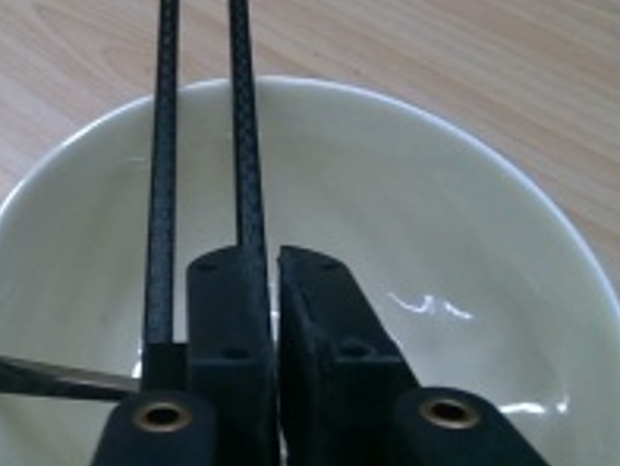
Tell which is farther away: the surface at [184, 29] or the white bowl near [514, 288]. surface at [184, 29]
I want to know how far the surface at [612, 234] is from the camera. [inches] 9.8
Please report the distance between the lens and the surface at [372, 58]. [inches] 11.1
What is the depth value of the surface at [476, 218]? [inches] 6.3
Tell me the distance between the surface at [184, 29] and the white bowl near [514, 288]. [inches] 7.0
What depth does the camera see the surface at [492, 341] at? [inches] 6.5
